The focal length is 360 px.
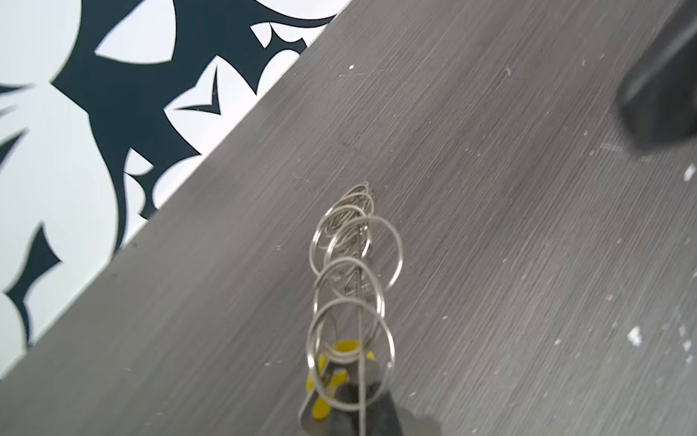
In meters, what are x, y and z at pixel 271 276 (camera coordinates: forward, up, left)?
(0.392, -0.057, 0.081)

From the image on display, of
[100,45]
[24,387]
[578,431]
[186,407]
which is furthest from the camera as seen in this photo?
[24,387]

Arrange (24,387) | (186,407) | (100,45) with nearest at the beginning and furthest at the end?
1. (186,407)
2. (100,45)
3. (24,387)

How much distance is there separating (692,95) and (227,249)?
427 millimetres

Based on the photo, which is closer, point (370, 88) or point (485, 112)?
point (485, 112)

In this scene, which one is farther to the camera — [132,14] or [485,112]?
[132,14]

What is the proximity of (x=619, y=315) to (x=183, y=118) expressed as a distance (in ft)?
1.799

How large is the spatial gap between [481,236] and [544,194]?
0.218 ft

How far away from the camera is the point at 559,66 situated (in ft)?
1.224

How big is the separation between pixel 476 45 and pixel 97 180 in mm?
517

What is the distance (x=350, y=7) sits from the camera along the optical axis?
0.577m

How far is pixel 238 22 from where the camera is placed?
1.695 feet

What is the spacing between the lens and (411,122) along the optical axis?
41.6cm

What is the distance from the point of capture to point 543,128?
1.142ft

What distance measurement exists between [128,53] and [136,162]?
134 millimetres

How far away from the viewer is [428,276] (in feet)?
1.073

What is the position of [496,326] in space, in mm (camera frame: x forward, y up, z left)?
(288, -80, -119)

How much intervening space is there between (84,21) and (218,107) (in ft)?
0.597

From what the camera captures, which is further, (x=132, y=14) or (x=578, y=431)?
(x=132, y=14)

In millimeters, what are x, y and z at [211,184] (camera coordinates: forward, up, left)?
(501, 45, 187)

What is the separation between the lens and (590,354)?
0.257 meters

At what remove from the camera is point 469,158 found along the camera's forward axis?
14.37 inches

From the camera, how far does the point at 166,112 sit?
0.506 metres
